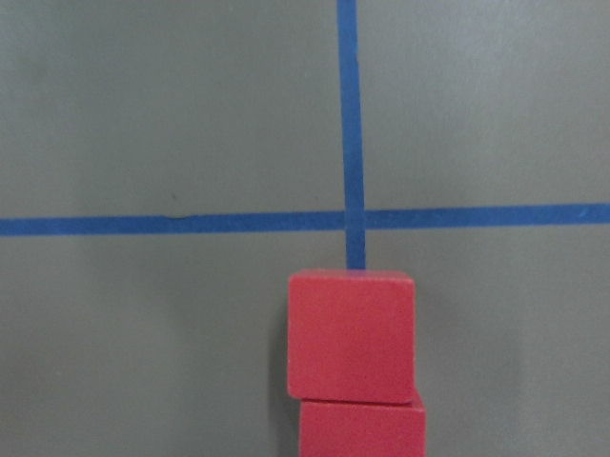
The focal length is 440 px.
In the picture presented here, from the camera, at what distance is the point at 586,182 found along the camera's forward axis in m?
0.21

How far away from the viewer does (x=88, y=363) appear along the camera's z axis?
0.801ft

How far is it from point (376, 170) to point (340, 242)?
41mm

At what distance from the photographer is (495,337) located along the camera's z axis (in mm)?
217

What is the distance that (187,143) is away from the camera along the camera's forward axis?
241mm

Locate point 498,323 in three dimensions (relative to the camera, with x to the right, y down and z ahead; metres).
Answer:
(0.096, 0.048, 0.217)

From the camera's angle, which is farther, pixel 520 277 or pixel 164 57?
pixel 164 57

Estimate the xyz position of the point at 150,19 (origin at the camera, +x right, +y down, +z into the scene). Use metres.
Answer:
(-0.087, -0.117, 0.247)

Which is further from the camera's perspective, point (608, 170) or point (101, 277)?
point (101, 277)

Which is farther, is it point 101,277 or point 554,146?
point 101,277

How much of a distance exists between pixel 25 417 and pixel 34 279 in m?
0.08

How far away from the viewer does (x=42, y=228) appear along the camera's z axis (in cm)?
25.1

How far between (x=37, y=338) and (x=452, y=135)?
0.25 m

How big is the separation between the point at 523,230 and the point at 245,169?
0.14 metres

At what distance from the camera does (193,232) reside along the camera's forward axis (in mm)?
239

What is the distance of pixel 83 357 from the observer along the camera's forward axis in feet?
0.80

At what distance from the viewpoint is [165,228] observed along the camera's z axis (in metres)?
0.24

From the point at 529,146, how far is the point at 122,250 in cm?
22.1

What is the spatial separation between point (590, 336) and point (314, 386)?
138 mm

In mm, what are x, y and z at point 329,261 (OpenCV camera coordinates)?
(13, 18, 229)

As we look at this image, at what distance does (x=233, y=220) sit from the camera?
236 millimetres
